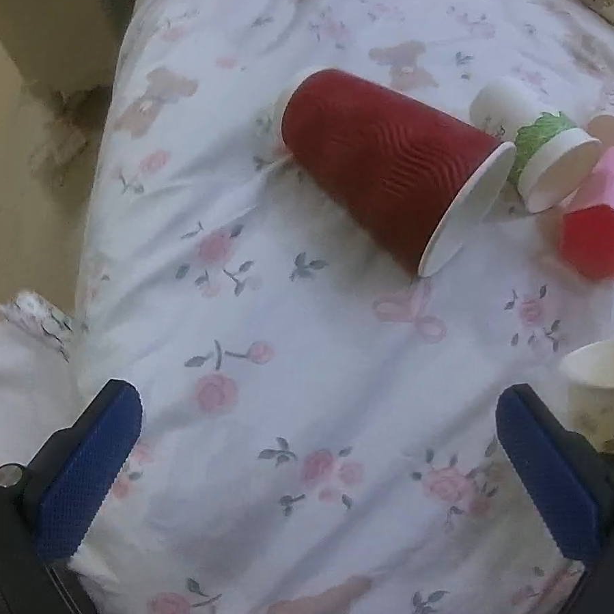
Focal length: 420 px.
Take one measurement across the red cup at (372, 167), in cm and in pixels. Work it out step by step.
True size ≈ 13.8 cm
Edge pixels: (279, 124), (481, 218)
Size in the image = √((481 - 279)² + (218 - 124)²) = 223 px
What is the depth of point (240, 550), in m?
0.161
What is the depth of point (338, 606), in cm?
15.5
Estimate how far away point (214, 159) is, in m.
0.248
